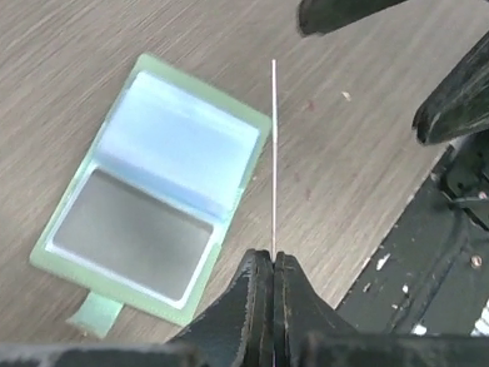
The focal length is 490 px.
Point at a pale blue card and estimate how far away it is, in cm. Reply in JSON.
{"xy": [188, 142], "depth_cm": 33.6}
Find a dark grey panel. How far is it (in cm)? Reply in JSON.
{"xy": [133, 242], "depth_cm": 30.9}
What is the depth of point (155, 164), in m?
0.32
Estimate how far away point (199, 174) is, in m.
0.33
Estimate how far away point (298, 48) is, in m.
0.39
